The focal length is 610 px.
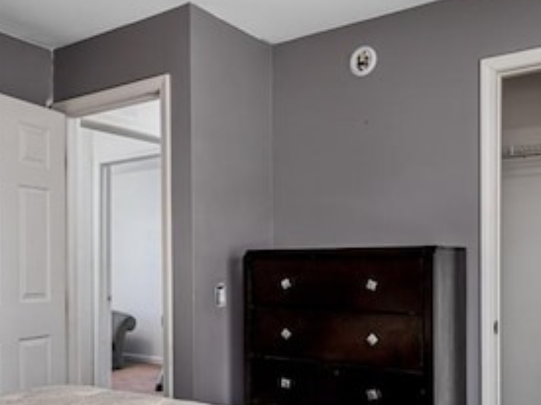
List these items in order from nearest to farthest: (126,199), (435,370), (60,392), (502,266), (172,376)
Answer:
(60,392) < (435,370) < (172,376) < (502,266) < (126,199)

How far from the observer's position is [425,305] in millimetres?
2359

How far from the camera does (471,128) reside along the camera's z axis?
9.23 ft

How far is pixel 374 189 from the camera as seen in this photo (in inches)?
120

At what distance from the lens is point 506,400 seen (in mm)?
3188

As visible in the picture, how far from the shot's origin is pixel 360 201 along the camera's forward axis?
3.09m

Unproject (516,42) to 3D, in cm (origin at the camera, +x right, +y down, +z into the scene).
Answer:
(105, -67, 276)

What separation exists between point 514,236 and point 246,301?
1.47 m

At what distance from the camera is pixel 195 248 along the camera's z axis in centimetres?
281

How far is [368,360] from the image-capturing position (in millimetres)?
2457

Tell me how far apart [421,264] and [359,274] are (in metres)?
0.27

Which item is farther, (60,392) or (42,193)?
(42,193)

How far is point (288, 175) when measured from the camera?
333 cm

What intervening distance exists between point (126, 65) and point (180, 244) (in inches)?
38.4

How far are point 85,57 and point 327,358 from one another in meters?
2.04

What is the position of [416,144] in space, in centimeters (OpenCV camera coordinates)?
(68, -26, 296)

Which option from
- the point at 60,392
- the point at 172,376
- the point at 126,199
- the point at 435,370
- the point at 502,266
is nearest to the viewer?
the point at 60,392

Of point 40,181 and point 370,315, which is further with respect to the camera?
point 40,181

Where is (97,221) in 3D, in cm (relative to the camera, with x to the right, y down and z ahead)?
(-122, 14, 425)

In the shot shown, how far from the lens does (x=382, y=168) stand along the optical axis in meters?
3.04

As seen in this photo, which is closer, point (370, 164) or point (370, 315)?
point (370, 315)

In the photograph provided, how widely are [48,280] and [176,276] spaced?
77 cm

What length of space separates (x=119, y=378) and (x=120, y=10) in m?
4.01
